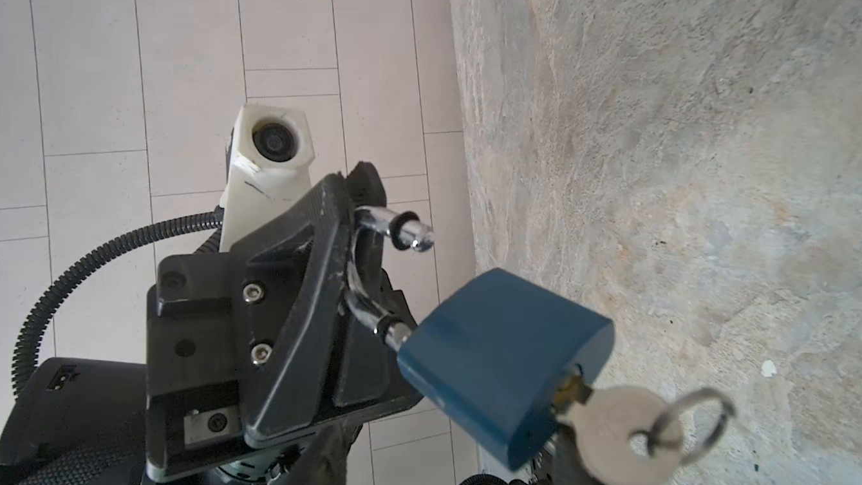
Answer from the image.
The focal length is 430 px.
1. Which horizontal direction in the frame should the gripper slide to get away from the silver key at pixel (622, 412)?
Left.
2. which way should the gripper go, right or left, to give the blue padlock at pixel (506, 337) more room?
Left.
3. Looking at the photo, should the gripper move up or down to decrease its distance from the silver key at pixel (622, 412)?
Up.
